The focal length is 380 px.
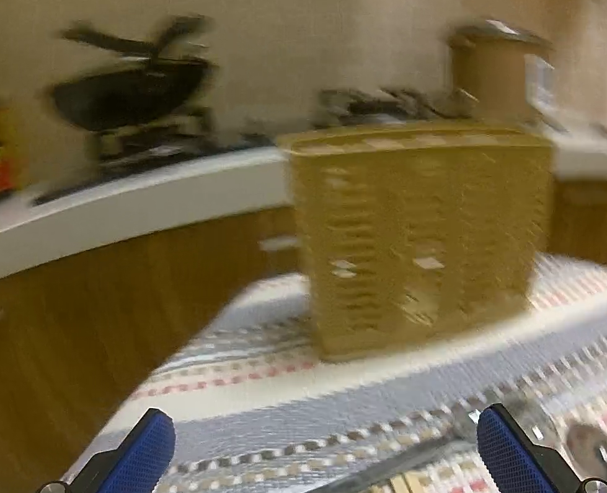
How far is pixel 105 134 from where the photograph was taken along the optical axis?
0.592 m

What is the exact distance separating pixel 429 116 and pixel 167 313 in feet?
1.901

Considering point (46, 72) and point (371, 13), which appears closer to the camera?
point (46, 72)

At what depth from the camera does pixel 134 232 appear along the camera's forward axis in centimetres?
36.2

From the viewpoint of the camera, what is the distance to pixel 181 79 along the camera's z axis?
0.521 metres

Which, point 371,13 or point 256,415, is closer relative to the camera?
point 256,415

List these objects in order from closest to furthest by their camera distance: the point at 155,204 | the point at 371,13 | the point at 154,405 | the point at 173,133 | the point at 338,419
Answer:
the point at 338,419 → the point at 154,405 → the point at 155,204 → the point at 173,133 → the point at 371,13

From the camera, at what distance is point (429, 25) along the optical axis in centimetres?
93.7

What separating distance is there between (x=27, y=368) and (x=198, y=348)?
0.974ft

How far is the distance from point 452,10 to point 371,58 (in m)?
0.335

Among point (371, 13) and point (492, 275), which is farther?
point (371, 13)

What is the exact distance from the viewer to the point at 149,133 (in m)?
0.593

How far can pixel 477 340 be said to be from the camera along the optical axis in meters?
0.253

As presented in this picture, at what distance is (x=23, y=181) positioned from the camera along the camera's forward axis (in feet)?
2.424

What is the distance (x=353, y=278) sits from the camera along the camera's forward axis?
9.28 inches

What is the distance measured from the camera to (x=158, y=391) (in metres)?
0.246

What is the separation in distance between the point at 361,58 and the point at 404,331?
0.890 m

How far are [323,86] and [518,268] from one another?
0.817 m

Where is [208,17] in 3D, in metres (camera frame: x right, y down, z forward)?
(-0.237, -0.571, 0.794)

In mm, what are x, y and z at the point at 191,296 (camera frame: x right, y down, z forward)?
(-127, 54, 416)

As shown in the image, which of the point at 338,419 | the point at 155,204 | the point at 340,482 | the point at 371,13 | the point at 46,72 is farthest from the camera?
the point at 371,13

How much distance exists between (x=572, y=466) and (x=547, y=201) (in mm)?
181

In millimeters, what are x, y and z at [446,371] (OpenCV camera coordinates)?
(95, 81, 230)
